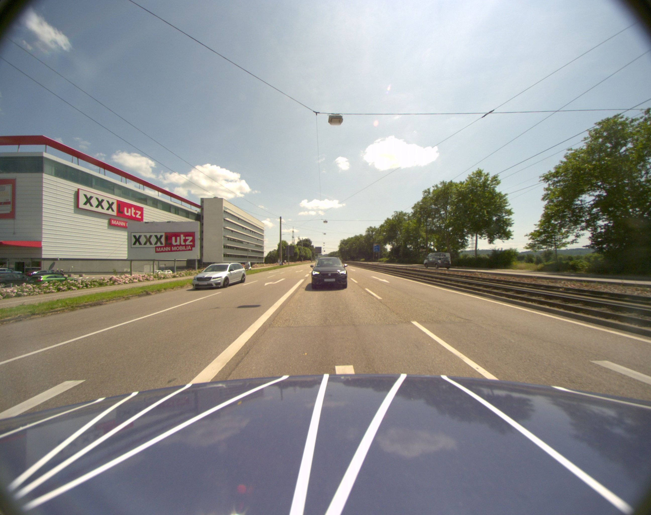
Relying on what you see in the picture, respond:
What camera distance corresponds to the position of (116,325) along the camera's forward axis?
6341 millimetres

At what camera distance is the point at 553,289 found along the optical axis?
11749 millimetres

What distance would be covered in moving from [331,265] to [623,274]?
26713mm

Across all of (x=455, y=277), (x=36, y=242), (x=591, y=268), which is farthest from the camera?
(x=36, y=242)

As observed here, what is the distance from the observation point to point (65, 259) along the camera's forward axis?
49784 millimetres

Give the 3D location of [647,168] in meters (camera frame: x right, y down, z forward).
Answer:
(26.17, -7.46, 18.65)

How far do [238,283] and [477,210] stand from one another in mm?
40169

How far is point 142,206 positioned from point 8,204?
85.3ft

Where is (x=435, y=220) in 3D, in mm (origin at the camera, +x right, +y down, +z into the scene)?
(23419, -8539, 49031)

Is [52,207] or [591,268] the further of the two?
[52,207]

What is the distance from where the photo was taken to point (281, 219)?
5404 centimetres

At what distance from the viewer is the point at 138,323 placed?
21.1 ft

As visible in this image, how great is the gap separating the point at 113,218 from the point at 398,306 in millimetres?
79737

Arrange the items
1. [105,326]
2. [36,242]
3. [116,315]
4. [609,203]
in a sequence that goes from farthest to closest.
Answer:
[36,242] > [609,203] > [116,315] > [105,326]

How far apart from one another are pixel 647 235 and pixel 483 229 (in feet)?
69.4

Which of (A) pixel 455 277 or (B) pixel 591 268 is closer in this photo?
(A) pixel 455 277

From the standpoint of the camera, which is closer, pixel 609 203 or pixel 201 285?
pixel 201 285

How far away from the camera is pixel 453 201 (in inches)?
1654

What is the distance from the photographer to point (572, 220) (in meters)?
23.1

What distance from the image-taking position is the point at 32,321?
6.80m

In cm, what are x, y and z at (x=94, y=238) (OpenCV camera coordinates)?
(-5674, -528, 5592)

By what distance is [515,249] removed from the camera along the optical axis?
1289 inches

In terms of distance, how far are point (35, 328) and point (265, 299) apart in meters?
6.33
